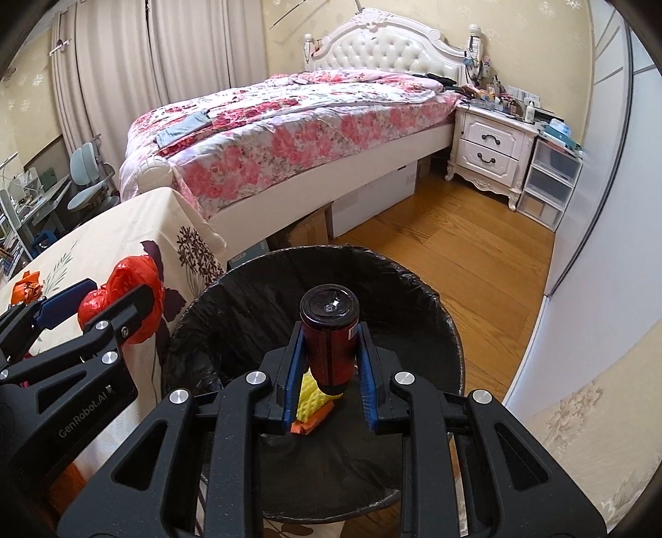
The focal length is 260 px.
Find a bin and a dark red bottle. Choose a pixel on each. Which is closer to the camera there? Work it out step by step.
Bin: at (414, 298), depth ≈ 24.5 cm
Dark red bottle: at (331, 335), depth ≈ 9.5 cm
Compare the depths: 9.5 < 24.5
Answer: dark red bottle
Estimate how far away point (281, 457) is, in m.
0.192
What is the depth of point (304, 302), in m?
0.099
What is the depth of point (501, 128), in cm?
106.9
